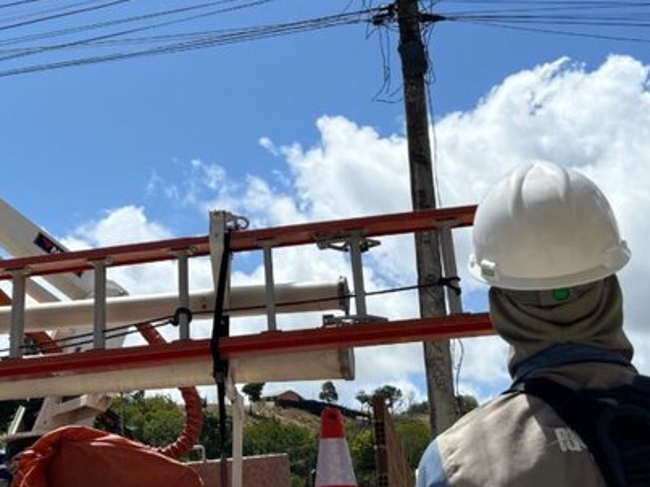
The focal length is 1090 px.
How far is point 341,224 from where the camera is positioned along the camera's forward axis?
4123 millimetres

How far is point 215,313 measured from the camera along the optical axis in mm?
3959

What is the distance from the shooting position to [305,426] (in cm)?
5671

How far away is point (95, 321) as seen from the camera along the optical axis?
13.8 feet

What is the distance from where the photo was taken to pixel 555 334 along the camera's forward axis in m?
2.12

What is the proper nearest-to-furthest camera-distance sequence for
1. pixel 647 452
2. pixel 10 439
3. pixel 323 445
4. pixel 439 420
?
pixel 647 452, pixel 323 445, pixel 10 439, pixel 439 420

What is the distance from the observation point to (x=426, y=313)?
4078 mm

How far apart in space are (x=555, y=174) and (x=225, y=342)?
186 cm

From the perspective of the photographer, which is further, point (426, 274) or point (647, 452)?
point (426, 274)

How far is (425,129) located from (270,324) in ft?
24.4

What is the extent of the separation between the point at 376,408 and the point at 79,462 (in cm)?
513

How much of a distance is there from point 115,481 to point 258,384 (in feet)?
2.88

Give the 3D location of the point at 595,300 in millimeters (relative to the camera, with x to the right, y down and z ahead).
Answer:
(523, 111, 2154)

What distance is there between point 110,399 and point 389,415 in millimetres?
3550

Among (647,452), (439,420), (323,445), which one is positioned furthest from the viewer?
(439,420)

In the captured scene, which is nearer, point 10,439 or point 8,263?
point 8,263

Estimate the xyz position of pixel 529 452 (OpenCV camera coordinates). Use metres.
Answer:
(0.35, 0.36, 1.90)

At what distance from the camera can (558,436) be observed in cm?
191

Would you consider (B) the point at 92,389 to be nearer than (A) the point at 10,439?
Yes

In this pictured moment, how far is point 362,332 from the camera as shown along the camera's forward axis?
12.8ft

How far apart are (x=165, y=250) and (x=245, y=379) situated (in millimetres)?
581

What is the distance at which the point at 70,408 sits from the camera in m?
6.08

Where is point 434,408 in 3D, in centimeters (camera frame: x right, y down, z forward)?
(101, 153, 1017)
